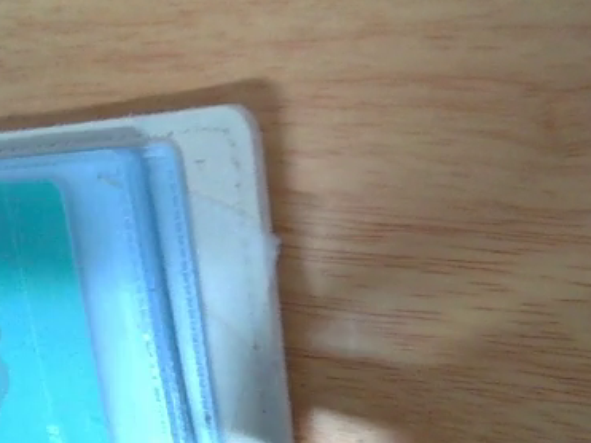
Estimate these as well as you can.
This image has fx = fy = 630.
Is pixel (378, 246) out past 5 cm from the camera? Return a boolean. Answer: True
What is the distance between the camera and pixel (215, 182) in centimeters? Reply in plain English. Answer: Somewhere near 10 cm.
How far back from the lens is pixel (429, 136) in centimeters? Reply in plain English. Answer: Depth: 9 cm.
Seen from the camera, which is farther off, pixel (16, 31) or pixel (526, 0)? Reply in plain English. Answer: Pixel (16, 31) is more distant.
So how far away from us is pixel (113, 338) in this picture in centimeters? Reply in plain English. Answer: The depth is 11 cm.
How far into the scene is pixel (411, 220), counting from the camera in centimeters? Reply in plain English. Answer: About 9 cm.
Tell me the distance between pixel (113, 338) and pixel (16, 31). [centimeters] Reply in plain English. Answer: About 6 cm, straight-line.
